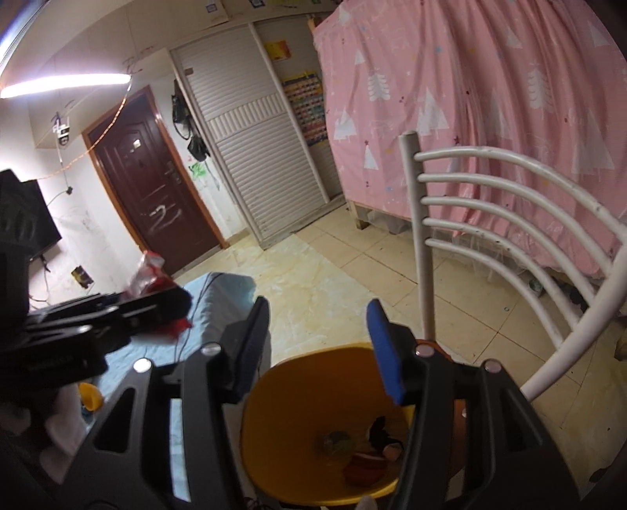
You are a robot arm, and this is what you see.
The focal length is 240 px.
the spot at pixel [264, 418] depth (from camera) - 281 mm
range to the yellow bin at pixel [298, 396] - 341 mm
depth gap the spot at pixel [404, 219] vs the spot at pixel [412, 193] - 969 mm
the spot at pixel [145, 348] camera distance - 265 mm
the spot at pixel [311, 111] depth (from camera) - 1990 mm
